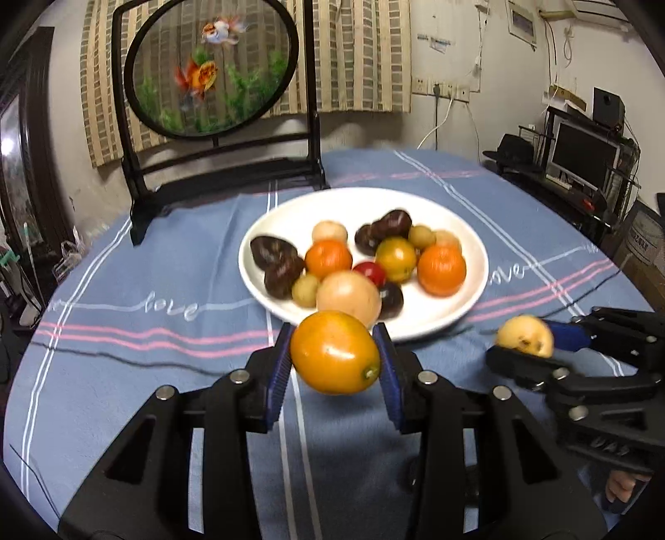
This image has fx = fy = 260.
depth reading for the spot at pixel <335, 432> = 14 cm.
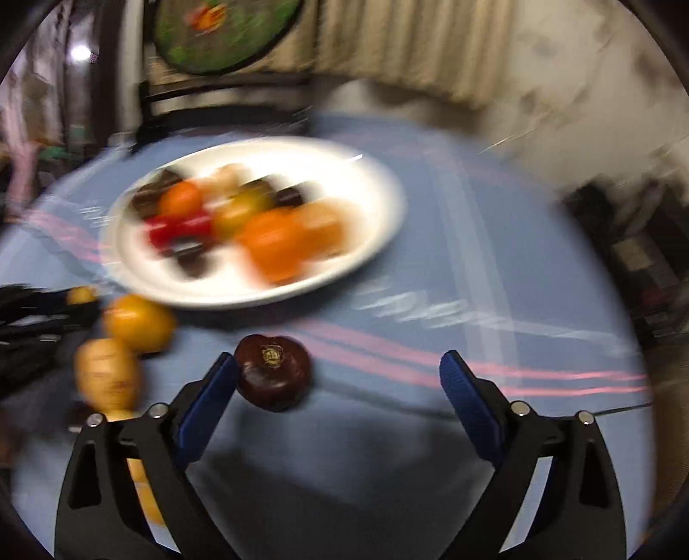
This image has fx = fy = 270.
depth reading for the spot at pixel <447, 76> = 60 cm.
